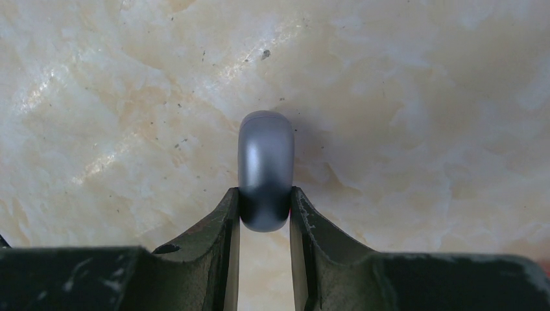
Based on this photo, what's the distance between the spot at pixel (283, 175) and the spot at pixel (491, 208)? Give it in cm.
11.9
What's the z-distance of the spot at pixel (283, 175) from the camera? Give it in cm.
12.9
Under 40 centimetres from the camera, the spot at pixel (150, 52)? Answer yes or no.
Yes
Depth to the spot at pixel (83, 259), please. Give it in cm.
3.3
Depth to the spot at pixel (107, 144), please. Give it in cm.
19.8
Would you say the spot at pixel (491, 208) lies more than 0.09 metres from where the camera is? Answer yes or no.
Yes
